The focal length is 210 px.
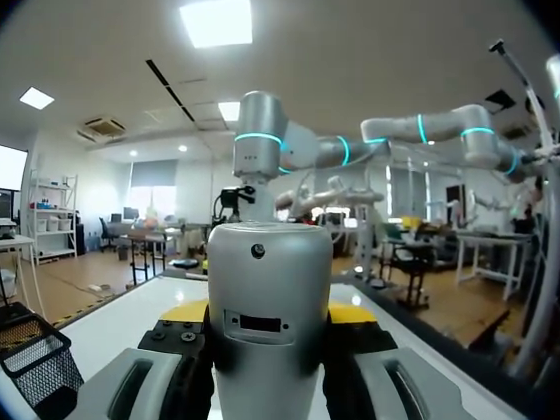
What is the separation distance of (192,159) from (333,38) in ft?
13.861

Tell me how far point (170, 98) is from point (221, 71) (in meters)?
0.977

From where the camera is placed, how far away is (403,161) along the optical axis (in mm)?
4334

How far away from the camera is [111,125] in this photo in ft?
9.066

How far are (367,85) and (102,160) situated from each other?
5845 mm

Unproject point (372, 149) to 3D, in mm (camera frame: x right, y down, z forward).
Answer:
(318, -207, 658)

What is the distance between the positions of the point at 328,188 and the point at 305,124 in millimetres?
2498

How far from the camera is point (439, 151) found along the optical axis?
3728 millimetres

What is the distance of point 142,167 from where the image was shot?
455.1cm

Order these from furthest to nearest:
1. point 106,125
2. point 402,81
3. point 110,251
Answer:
point 110,251 → point 106,125 → point 402,81

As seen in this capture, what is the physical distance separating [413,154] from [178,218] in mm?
5765

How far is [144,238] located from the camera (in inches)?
67.82

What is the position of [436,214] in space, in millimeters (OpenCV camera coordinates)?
(3749, 95, 4066)

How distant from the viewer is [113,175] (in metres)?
4.275

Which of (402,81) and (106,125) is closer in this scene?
(402,81)

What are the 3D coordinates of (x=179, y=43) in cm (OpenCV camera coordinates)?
(-98.2, -167.8, 144.8)

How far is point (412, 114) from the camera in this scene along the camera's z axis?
8.965 feet

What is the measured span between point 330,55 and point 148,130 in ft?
11.553

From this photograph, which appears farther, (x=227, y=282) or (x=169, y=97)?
(x=169, y=97)

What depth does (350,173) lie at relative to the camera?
4855 millimetres

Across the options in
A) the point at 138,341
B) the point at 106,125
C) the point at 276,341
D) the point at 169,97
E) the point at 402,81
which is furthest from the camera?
the point at 106,125

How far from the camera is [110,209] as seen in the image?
420.7 centimetres
